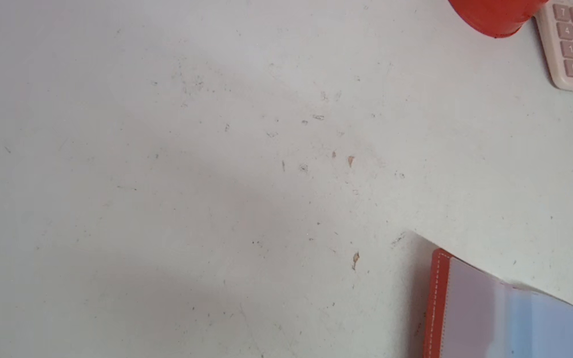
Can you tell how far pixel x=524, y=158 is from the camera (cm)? 31.3
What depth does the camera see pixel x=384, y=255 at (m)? 0.243
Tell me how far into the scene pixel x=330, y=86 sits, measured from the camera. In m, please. 0.278
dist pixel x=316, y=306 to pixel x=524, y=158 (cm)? 21.8
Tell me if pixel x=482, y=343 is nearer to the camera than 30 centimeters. Yes
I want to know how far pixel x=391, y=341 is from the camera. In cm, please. 22.3
